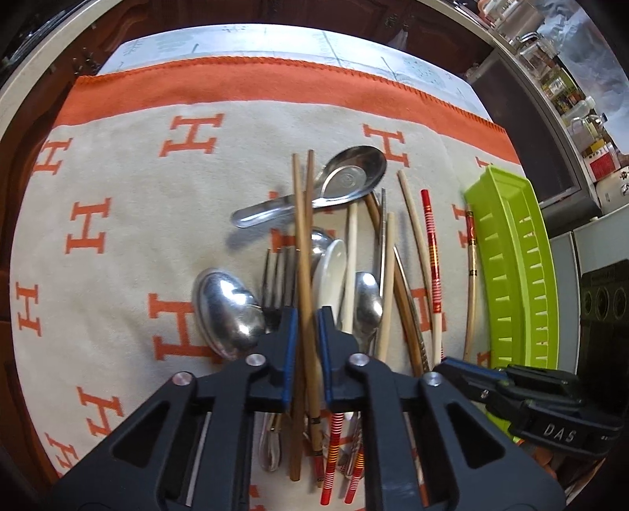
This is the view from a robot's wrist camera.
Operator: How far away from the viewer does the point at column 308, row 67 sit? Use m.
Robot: 0.216
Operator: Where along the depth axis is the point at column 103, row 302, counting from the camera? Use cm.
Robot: 12.1
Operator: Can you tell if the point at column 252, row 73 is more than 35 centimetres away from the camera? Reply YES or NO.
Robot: NO
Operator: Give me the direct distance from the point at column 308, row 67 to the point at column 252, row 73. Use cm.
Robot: 6.4
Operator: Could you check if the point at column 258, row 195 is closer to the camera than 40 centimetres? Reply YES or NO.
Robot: YES
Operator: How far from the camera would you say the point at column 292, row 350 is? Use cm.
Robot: 8.9
